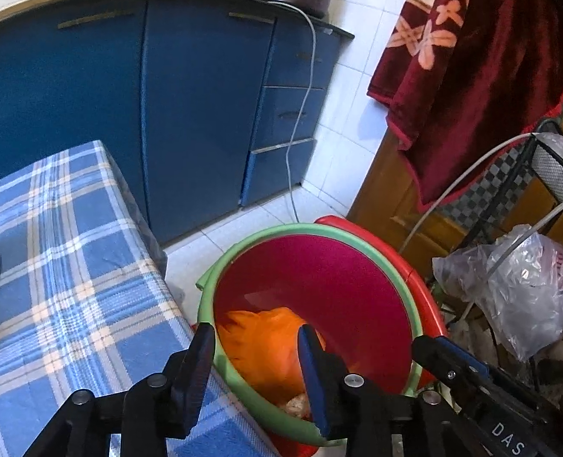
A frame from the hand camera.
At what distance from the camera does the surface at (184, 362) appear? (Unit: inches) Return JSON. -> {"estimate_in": 3.2}
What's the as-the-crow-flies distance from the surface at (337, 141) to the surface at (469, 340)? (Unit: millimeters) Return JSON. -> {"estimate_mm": 897}
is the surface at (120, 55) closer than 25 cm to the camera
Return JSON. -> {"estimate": false}
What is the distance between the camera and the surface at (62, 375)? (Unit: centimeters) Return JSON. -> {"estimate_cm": 9.0}
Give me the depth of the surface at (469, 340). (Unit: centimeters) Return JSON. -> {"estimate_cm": 49.4}
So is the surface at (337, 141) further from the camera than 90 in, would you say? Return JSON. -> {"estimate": false}
